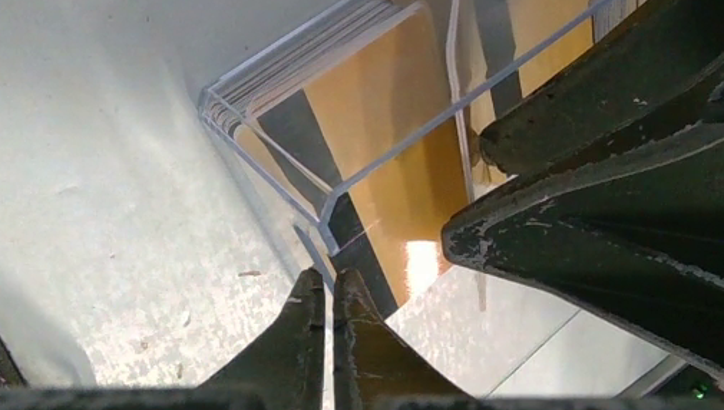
sensor-to-point [598, 2] distance (meters) = 0.203
nearer the camera, point [478, 275] or point [106, 356] = point [106, 356]
deeper of point [102, 155] and point [501, 131] = point [501, 131]
straight-line distance point [106, 356] to point [598, 2] (meters) = 0.187
point [458, 15] depth (meters) = 0.173
